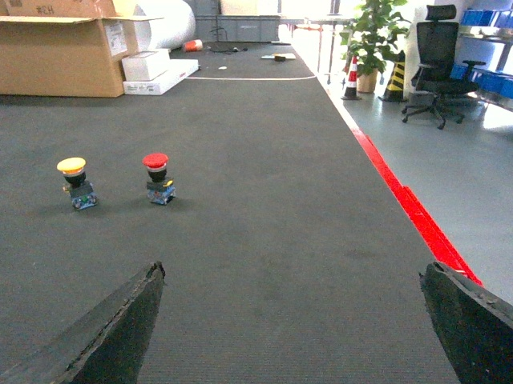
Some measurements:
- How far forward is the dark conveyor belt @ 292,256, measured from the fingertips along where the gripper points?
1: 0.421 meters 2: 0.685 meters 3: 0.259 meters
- 3
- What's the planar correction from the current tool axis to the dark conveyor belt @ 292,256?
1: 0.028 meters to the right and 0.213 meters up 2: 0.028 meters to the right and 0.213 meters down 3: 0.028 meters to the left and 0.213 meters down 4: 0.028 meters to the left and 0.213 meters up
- 2
